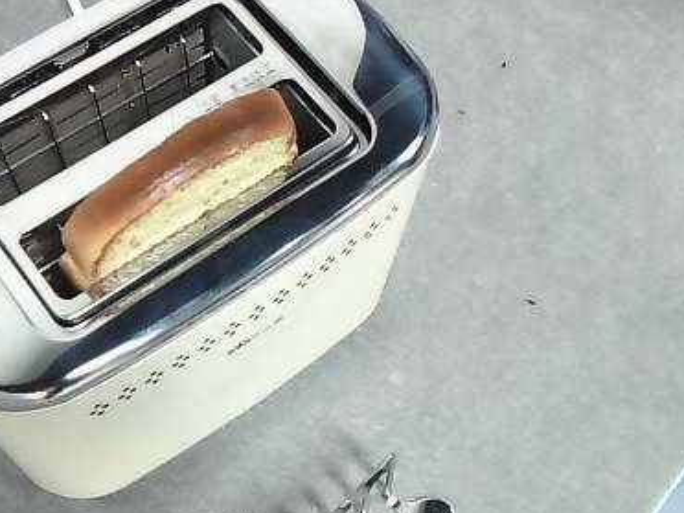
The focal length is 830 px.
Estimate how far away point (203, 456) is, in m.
0.497
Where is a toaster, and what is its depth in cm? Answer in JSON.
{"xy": [94, 387], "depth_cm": 33.1}
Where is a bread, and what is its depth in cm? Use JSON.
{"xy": [232, 155], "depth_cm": 31.1}
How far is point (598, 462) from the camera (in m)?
0.497
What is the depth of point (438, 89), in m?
0.596
